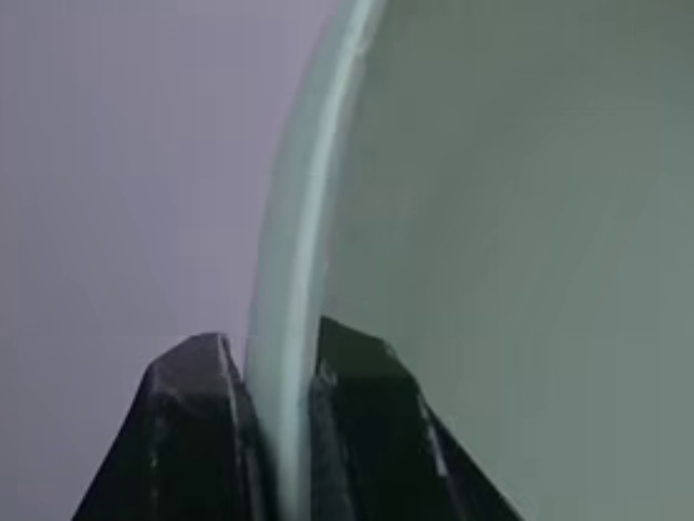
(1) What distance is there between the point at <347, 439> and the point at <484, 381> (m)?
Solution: 0.059 m
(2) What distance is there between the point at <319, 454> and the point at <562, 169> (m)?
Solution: 0.080 m
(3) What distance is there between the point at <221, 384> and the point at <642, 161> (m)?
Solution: 0.099 m
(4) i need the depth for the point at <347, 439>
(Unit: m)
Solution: 0.070 m
